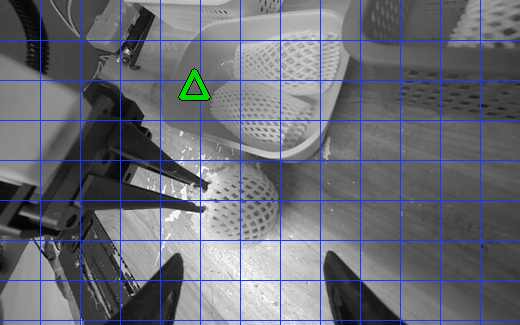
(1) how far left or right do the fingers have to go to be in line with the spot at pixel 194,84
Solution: left: 10.6 cm
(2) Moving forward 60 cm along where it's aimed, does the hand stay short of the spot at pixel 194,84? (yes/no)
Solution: no
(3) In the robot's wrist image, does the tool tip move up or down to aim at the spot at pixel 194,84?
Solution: up
